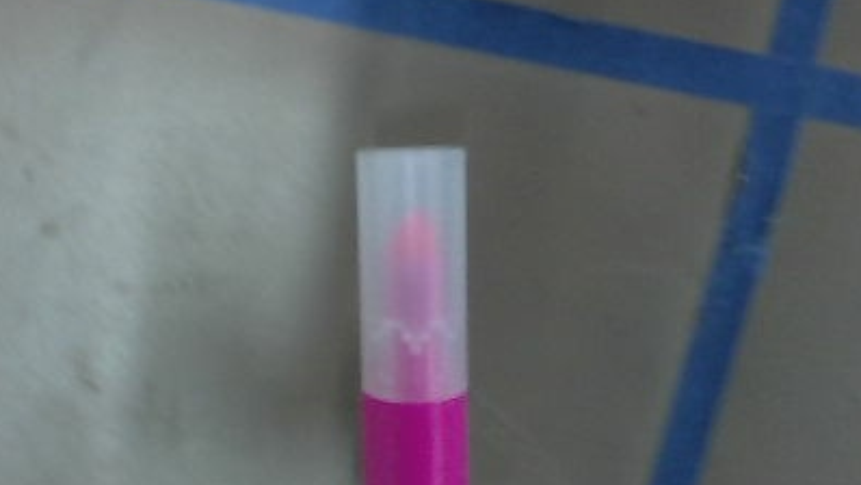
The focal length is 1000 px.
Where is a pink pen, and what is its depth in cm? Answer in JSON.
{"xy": [409, 187], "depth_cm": 14.2}
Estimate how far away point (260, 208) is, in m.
0.192
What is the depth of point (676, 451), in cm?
20.4
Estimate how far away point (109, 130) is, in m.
0.188
